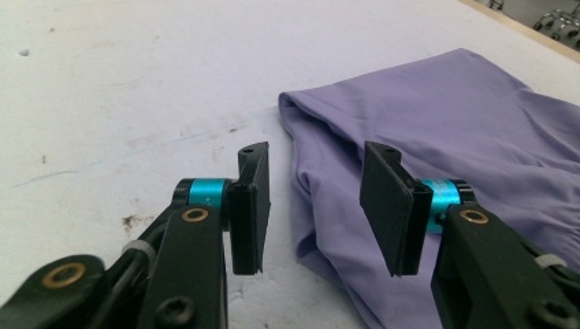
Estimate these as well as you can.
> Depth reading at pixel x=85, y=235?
0.124m, roughly.
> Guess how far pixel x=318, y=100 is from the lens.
About 0.199m from the camera.
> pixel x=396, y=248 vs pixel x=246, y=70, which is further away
That would be pixel x=246, y=70.
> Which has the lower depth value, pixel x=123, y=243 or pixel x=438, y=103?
Pixel x=123, y=243 is the nearer one.
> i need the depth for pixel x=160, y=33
Somewhere near 0.238m.
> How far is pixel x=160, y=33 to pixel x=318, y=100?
I'd say 0.143m.
